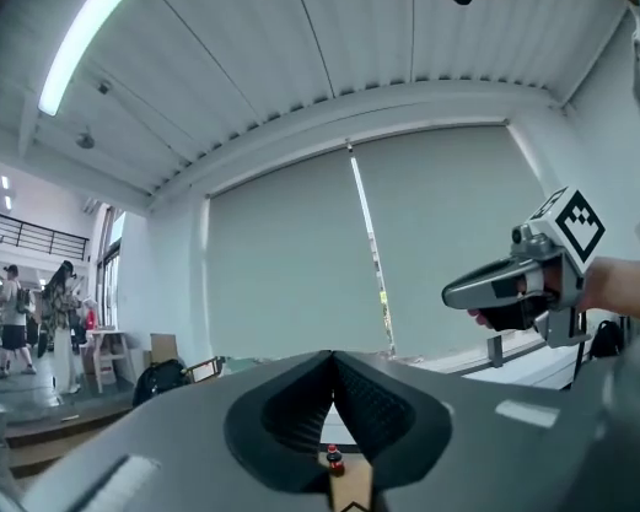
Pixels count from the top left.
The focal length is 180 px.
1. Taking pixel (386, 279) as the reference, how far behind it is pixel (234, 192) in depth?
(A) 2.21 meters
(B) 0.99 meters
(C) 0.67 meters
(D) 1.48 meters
C
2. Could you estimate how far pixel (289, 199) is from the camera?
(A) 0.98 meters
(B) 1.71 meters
B
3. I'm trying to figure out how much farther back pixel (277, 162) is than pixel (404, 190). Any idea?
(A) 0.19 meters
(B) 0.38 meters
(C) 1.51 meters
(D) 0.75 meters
B
